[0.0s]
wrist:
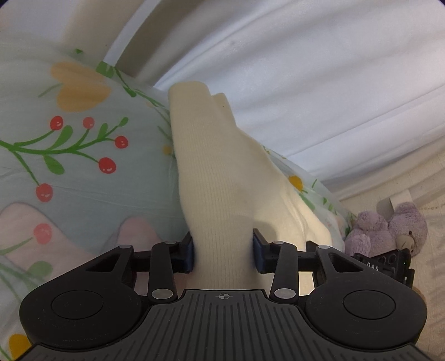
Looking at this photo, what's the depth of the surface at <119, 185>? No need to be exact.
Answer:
Roughly 13cm.
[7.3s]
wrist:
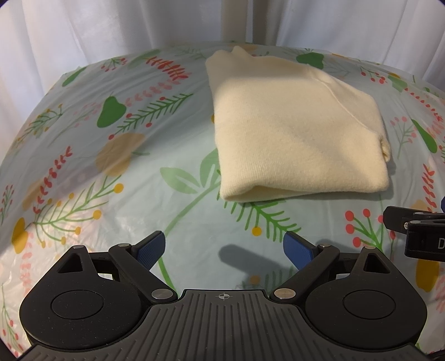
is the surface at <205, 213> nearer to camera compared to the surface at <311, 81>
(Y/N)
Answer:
Y.
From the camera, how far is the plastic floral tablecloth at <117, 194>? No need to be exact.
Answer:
Roughly 23cm.
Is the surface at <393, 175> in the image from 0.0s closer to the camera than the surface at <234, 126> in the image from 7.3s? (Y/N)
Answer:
N.
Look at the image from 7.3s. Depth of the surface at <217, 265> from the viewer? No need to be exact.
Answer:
Roughly 18cm.
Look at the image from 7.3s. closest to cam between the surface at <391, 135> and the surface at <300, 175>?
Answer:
The surface at <300, 175>.
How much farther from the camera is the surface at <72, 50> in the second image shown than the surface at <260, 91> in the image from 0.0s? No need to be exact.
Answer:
10cm.
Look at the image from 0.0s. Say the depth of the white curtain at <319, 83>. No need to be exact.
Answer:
Roughly 27cm.
